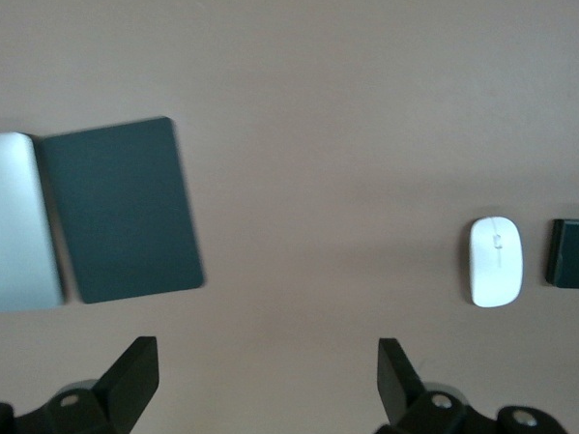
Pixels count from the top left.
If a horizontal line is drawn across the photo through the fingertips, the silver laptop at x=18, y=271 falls above it.
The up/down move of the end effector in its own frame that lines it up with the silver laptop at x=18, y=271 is 2.9 centimetres down.
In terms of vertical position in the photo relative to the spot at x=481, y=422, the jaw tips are further up.
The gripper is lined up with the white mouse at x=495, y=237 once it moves 24.9 centimetres to the right and 1.4 centimetres up.
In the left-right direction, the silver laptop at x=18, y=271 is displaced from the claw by 32.0 centimetres to the left.
